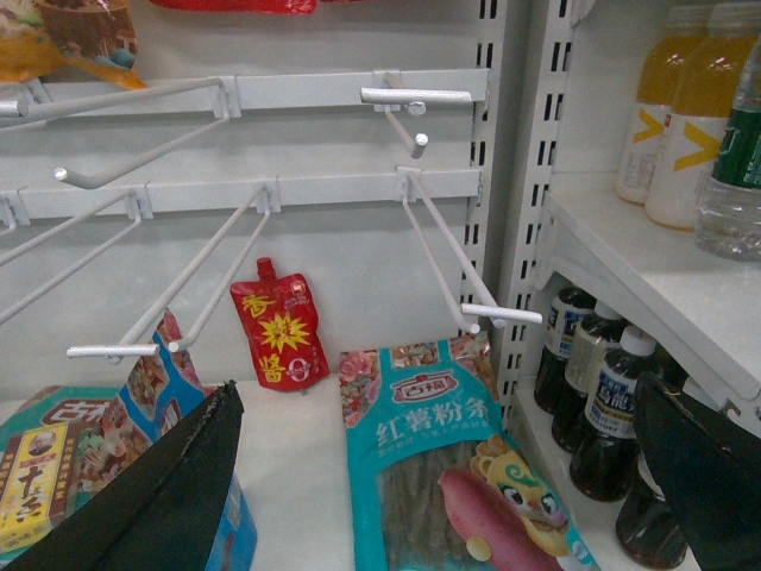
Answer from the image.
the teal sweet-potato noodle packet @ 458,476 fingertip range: 37 centimeters.
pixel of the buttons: Not visible.
